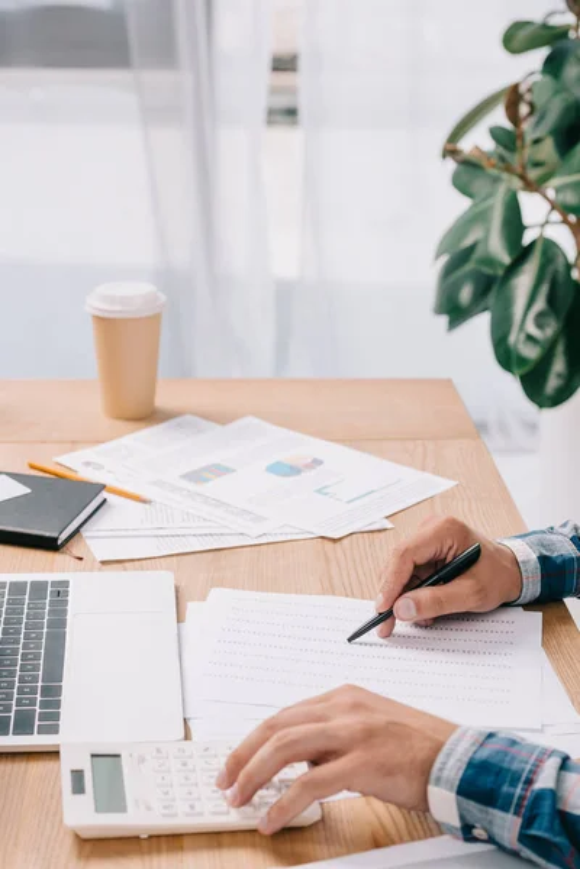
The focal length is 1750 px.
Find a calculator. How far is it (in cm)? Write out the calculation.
Location: (160, 791)
Endpoints: (61, 782), (319, 805)
Size in pixels = sqrt((319 - 61)**2 + (805 - 782)**2) = 259 px
True size ~ 17.2 cm
Depth = focal length * true size / size in pixels = 1750 * 17.2 / 259 = 116.2 cm
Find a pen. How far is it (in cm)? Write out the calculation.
Location: (427, 582)
Endpoints: (348, 640), (480, 549)
Size in pixels = sqrt((480 - 348)**2 + (640 - 549)**2) = 160 px
True size ~ 12.9 cm
Depth = focal length * true size / size in pixels = 1750 * 12.9 / 160 = 141.1 cm
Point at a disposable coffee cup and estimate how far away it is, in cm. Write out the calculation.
Location: (126, 346)
Endpoints: (125, 283), (129, 419)
Size in pixels = sqrt((129 - 125)**2 + (419 - 283)**2) = 136 px
True size ~ 13.7 cm
Depth = focal length * true size / size in pixels = 1750 * 13.7 / 136 = 176.3 cm
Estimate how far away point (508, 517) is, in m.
1.588
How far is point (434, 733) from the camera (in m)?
1.190
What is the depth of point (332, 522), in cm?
156.2
